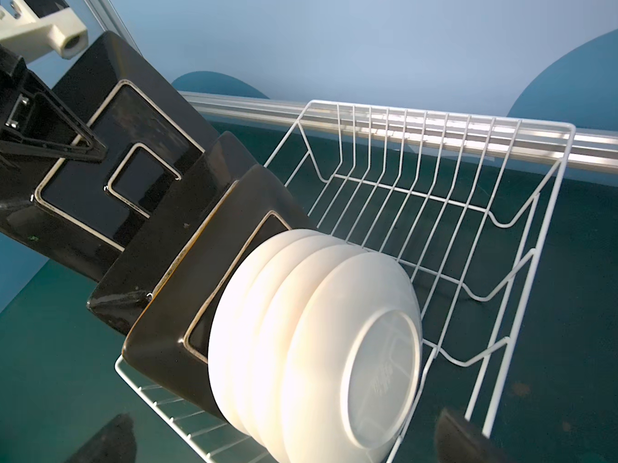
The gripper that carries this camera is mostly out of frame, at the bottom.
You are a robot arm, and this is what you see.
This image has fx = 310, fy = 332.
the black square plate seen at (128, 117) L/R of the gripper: Left.
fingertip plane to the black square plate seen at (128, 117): 9.9 inches.
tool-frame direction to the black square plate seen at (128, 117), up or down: Up.
